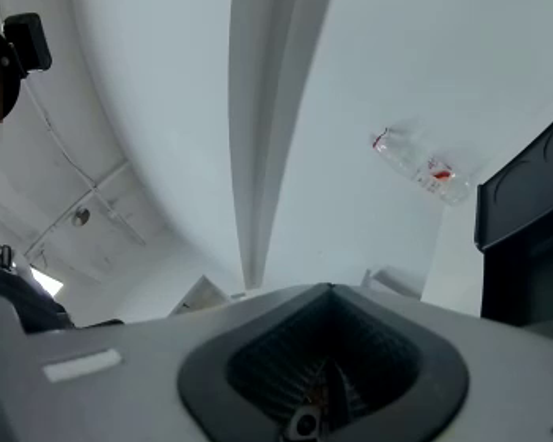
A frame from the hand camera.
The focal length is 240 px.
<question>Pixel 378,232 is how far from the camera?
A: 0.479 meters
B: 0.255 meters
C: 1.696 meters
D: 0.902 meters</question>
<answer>D</answer>
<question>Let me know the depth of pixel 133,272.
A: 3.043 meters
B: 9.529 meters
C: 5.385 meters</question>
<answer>A</answer>
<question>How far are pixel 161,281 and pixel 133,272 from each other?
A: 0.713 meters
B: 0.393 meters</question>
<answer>B</answer>
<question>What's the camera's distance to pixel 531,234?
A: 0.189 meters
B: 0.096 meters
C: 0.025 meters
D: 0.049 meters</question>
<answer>A</answer>
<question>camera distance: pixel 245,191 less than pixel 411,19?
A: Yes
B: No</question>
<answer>B</answer>
